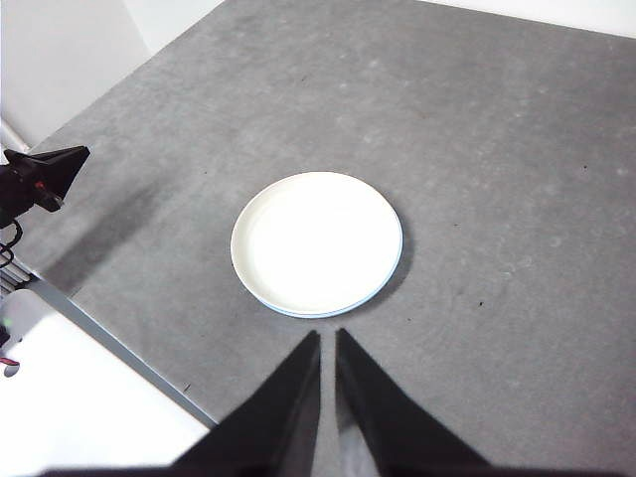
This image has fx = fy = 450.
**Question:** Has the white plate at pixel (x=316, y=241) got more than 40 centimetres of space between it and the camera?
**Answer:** Yes

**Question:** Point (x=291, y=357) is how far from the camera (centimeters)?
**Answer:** 10.4

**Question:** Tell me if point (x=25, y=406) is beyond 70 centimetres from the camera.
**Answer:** No

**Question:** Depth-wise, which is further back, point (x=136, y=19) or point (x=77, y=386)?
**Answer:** point (x=136, y=19)

